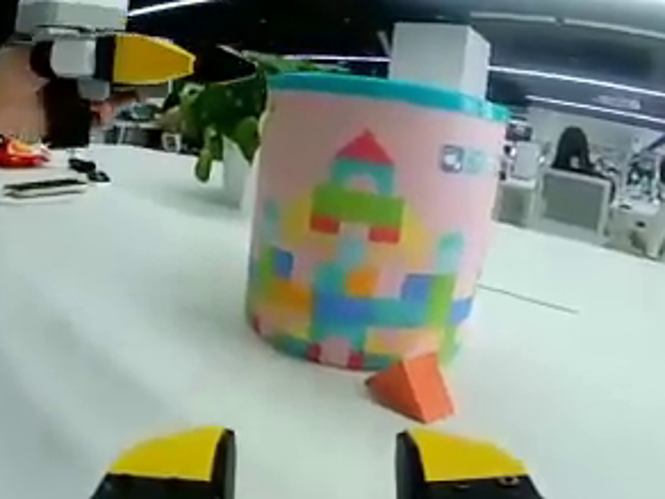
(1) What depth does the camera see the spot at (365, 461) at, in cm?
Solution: Approximately 23.9 cm
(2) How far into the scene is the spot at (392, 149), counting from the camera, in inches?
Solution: Approximately 11.9 in
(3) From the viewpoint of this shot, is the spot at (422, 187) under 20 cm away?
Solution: No
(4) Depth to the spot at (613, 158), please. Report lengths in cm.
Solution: Approximately 492.6 cm
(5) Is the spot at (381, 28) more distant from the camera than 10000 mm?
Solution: No
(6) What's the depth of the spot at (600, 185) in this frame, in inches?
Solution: Approximately 92.2 in
